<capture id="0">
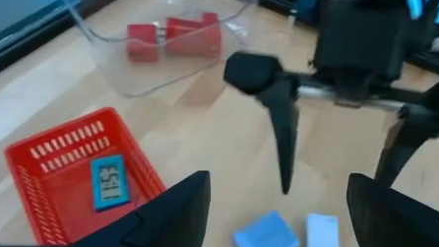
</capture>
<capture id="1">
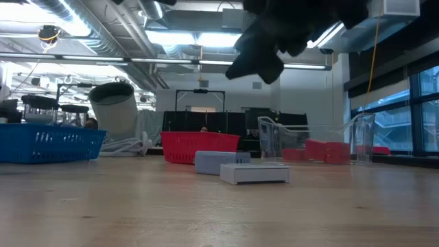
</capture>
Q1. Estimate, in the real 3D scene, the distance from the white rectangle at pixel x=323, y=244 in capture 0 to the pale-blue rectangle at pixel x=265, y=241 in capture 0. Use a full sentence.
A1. The white rectangle at pixel x=323, y=244 in capture 0 and the pale-blue rectangle at pixel x=265, y=241 in capture 0 are 66mm apart.

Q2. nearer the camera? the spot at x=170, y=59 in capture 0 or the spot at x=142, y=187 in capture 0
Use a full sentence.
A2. The nearer to the camera, of the spot at x=170, y=59 in capture 0 and the spot at x=142, y=187 in capture 0, is the spot at x=142, y=187 in capture 0.

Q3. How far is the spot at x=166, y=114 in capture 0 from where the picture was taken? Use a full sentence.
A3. Seen from the camera, the spot at x=166, y=114 in capture 0 lies at a depth of 450mm.

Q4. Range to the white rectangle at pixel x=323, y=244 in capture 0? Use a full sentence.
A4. The estimated depth of the white rectangle at pixel x=323, y=244 in capture 0 from the camera is 327mm.

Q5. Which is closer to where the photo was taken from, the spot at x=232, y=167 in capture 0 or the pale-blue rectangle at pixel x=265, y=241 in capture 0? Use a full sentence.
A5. Of the spot at x=232, y=167 in capture 0 and the pale-blue rectangle at pixel x=265, y=241 in capture 0, the lower depth value goes to the pale-blue rectangle at pixel x=265, y=241 in capture 0.

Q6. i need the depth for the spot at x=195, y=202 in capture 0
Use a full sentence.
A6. Seen from the camera, the spot at x=195, y=202 in capture 0 lies at a depth of 86mm.

